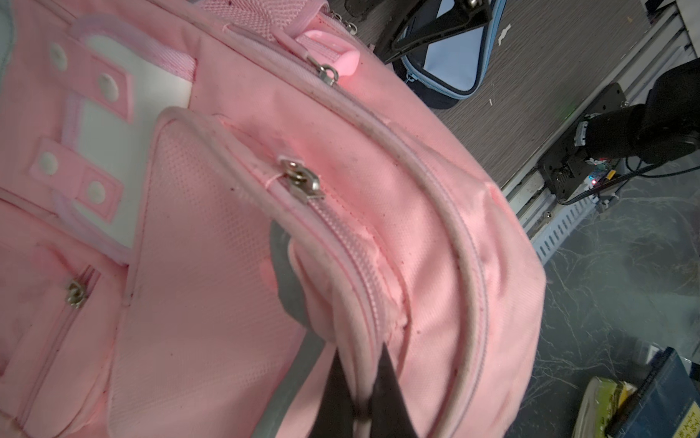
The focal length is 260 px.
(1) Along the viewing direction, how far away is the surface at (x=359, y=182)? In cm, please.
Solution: Around 9.2 cm.
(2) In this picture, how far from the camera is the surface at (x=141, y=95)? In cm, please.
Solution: 11.8 cm, roughly.
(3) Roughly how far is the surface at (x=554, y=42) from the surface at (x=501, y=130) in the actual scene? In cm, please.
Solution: That's roughly 15.9 cm.
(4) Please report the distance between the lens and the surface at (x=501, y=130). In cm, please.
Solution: It's 34.6 cm away.
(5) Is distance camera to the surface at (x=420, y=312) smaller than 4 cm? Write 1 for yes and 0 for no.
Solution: 0
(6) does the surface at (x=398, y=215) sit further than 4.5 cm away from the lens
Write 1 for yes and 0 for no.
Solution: 1
